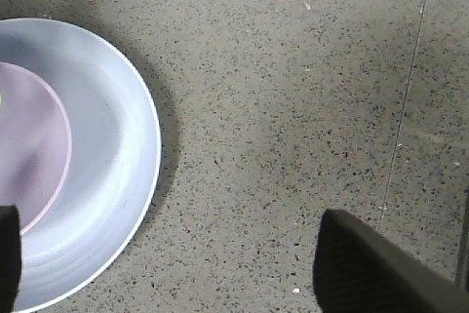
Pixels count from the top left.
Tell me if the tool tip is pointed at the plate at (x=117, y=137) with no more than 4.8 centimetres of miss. No
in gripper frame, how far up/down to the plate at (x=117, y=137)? Down 0.08 metres.
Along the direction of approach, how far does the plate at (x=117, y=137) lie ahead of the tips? Approximately 0.24 metres.
